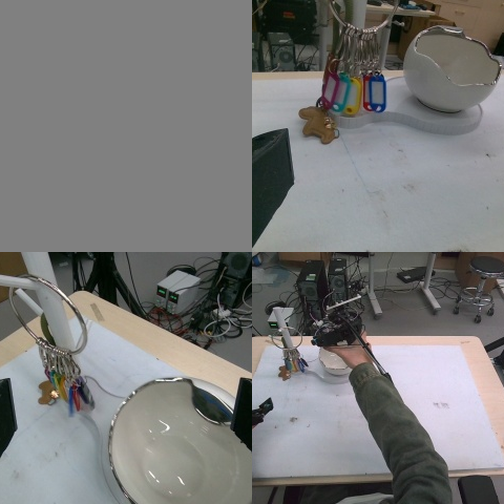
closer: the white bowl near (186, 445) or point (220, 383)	The white bowl near (186, 445)
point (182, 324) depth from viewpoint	56 inches
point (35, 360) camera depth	15 inches
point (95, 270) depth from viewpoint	47 inches
